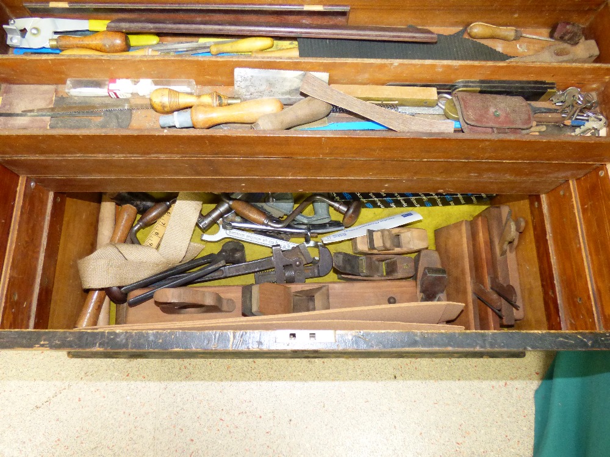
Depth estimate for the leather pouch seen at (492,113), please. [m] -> 0.716 m.
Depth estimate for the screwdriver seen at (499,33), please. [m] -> 0.785 m.
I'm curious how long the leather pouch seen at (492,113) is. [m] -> 0.112 m.
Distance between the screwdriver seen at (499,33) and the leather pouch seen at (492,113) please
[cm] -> 16.2 cm.
